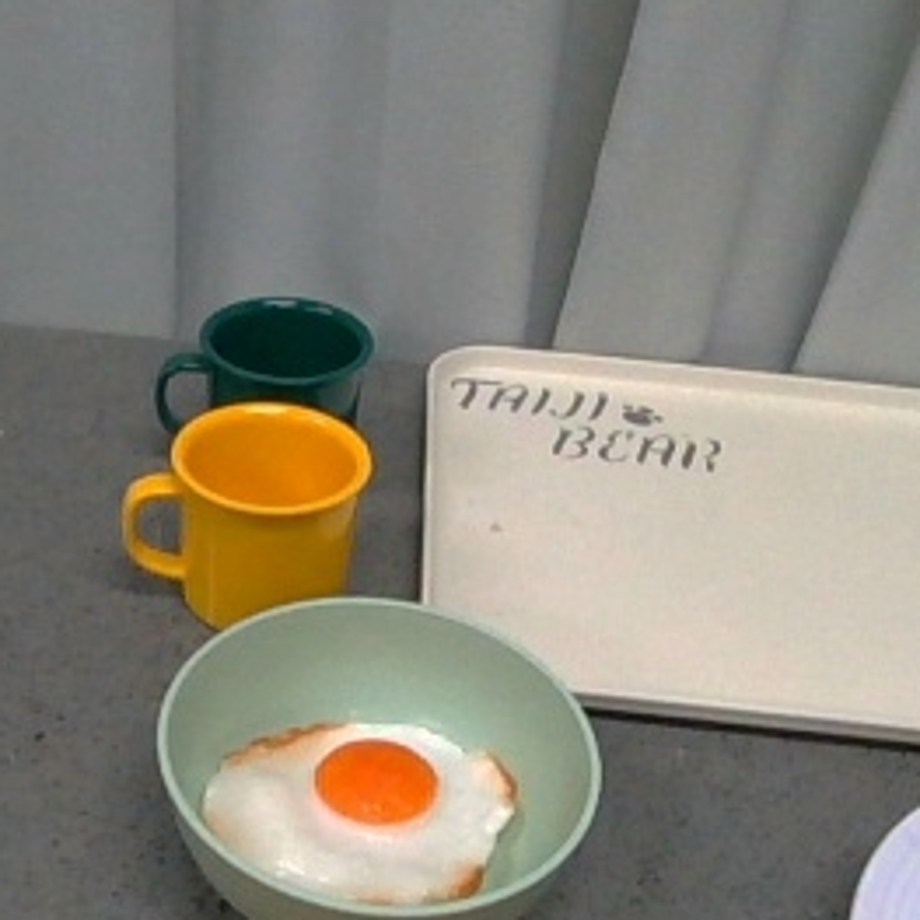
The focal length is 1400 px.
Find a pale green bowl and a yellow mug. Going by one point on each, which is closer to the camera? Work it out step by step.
Pale green bowl: pixel (330, 659), depth: about 48.4 cm
Yellow mug: pixel (267, 477), depth: about 57.2 cm
Compare the depths: 48.4 < 57.2
Closer to the camera: pale green bowl
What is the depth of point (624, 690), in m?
0.54
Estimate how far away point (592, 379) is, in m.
0.74
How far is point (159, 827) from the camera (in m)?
0.47
